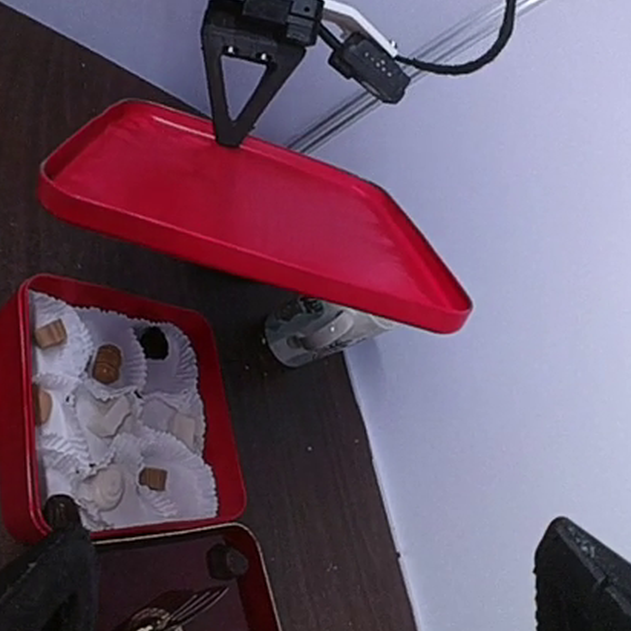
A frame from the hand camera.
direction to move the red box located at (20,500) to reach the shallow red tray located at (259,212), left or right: right
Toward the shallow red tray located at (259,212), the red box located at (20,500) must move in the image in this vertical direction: up.
